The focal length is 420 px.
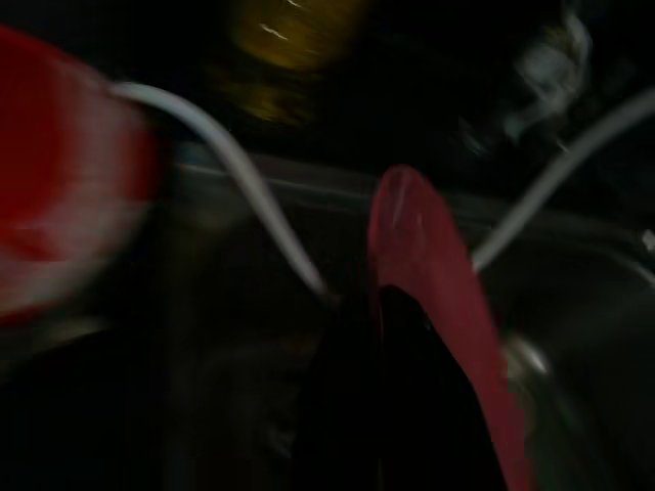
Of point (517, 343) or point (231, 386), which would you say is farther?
point (517, 343)

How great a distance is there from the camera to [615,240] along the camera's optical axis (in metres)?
0.368

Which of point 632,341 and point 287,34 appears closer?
point 287,34

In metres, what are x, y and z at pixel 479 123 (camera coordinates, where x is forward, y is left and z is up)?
(0.343, -0.122, 0.100)

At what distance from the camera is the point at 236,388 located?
0.333m

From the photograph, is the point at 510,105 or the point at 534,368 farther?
the point at 534,368

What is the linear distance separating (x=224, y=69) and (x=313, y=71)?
5.7 centimetres

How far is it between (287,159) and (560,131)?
0.235 metres

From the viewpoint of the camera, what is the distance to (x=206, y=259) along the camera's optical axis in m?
0.259

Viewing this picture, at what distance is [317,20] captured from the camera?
0.250 m

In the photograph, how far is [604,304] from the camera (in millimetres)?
418

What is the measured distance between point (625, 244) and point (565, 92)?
0.528 ft

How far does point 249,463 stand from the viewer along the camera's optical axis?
31.6 cm

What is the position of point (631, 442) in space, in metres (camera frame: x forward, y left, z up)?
(0.420, -0.303, -0.200)

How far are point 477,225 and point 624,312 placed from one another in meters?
0.217

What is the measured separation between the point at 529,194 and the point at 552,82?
0.286ft

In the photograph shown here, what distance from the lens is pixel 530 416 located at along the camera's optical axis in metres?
0.468

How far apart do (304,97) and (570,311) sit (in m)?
0.355

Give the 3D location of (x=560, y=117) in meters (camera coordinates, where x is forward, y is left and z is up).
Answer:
(0.325, -0.179, 0.100)

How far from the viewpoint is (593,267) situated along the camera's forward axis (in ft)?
1.255

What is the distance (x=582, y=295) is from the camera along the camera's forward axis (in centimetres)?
41.6
